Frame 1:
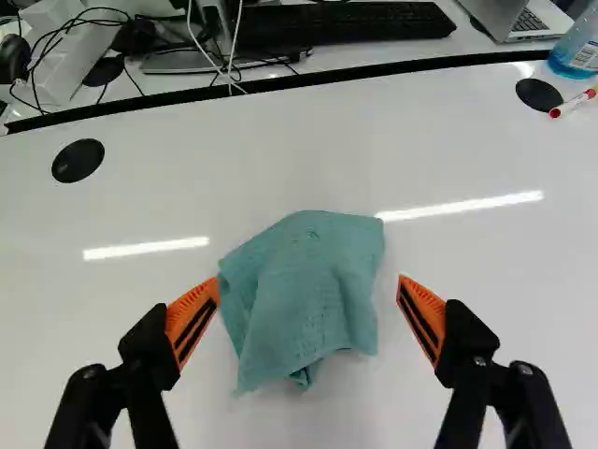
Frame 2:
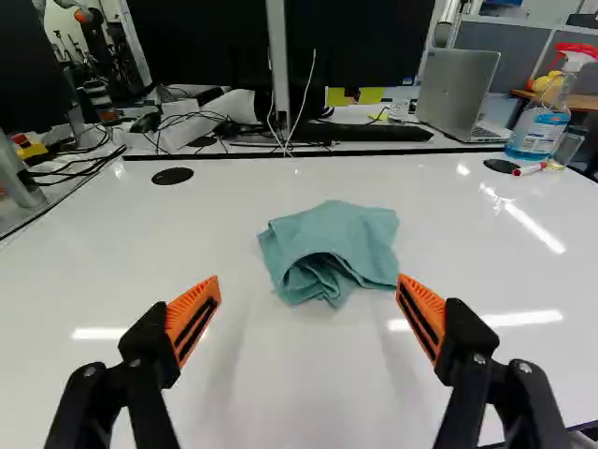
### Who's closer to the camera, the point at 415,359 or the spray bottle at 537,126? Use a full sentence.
Between the point at 415,359 and the spray bottle at 537,126, the one more in the foreground is the point at 415,359.

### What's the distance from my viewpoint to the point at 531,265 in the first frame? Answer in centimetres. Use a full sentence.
The camera sees the point at 531,265 in the first frame at a depth of 28.7 cm.

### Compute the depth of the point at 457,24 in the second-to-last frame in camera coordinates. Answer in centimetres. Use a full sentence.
Looking through the camera, the point at 457,24 in the second-to-last frame is about 46.5 cm away.

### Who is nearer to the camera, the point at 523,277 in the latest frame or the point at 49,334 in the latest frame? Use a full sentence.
Between the point at 523,277 in the latest frame and the point at 49,334 in the latest frame, the one more in the foreground is the point at 49,334 in the latest frame.

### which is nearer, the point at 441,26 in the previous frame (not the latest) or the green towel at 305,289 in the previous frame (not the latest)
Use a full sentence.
Of the two, the point at 441,26 in the previous frame (not the latest) and the green towel at 305,289 in the previous frame (not the latest), the one nearest the camera is the green towel at 305,289 in the previous frame (not the latest).

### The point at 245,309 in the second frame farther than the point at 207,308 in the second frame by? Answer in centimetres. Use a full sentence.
Along the optical axis, the point at 245,309 in the second frame is offset behind the point at 207,308 in the second frame by 9.8 cm.

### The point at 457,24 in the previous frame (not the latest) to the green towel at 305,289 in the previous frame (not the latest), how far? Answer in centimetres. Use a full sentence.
A straight line from the point at 457,24 in the previous frame (not the latest) to the green towel at 305,289 in the previous frame (not the latest) would be 65.3 cm long.

